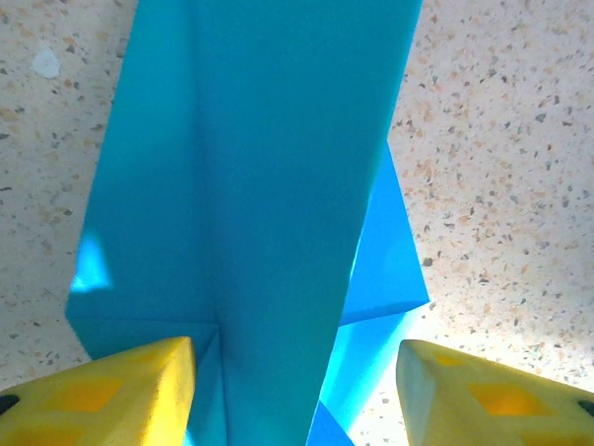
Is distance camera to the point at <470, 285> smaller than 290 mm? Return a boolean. True
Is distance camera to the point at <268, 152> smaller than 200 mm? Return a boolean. True
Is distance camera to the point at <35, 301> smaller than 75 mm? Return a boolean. False
